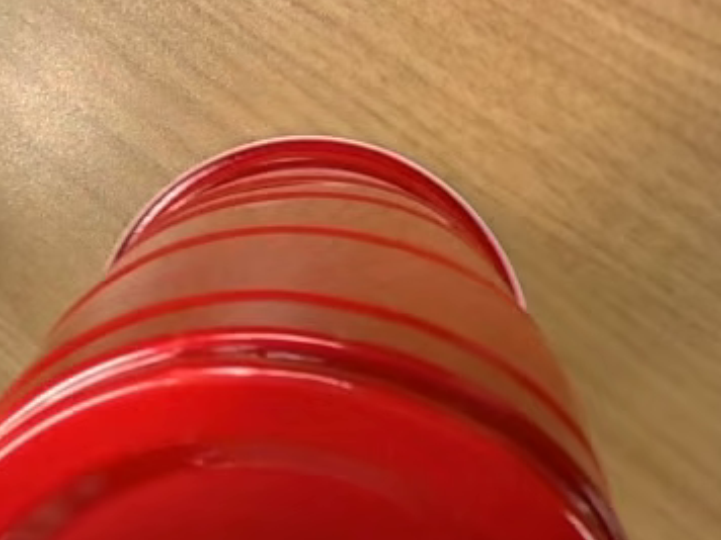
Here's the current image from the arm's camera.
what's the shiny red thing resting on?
the wood-look surface
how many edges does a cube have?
a cube has twelve edges.
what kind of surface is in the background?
a light brown wood-grain surface
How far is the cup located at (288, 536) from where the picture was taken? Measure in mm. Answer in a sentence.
The cup located at (288, 536) lies at roughly 57mm from the camera.
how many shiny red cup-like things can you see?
there is just one.
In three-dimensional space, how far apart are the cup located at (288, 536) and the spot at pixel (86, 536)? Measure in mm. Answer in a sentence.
The Euclidean distance from the cup located at (288, 536) to the spot at pixel (86, 536) measures 16mm.
